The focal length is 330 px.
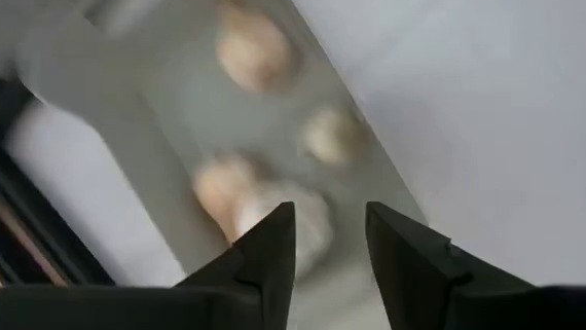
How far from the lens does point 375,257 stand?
9.7cm

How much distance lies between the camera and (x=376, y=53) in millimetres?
207

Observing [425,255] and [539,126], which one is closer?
[425,255]

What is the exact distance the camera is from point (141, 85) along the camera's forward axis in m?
0.243

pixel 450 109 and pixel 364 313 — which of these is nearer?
pixel 450 109

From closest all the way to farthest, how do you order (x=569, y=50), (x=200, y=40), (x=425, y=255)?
1. (x=425, y=255)
2. (x=569, y=50)
3. (x=200, y=40)

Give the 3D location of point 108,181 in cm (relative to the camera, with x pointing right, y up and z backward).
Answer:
(-14.8, -1.3, -26.8)

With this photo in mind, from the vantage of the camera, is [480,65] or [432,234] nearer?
[432,234]

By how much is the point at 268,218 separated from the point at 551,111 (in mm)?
191

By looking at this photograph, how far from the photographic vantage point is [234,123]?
0.770 feet

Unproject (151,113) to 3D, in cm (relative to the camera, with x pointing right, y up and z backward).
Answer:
(-10.3, 3.8, -24.5)

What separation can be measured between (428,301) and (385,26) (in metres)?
0.180

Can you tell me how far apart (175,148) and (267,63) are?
0.103 meters

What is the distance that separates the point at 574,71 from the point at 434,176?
0.315 feet

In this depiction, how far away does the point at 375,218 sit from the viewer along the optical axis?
0.314ft

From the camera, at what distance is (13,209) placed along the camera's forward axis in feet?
0.895

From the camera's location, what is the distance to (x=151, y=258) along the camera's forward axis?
10.59 inches

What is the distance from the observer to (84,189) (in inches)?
10.82

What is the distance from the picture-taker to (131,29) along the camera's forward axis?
0.202 m

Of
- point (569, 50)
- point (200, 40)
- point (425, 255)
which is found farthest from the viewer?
point (200, 40)

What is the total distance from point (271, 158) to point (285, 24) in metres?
0.089

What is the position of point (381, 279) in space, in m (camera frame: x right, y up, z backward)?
(0.025, -0.032, -0.093)

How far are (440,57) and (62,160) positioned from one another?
0.296 m
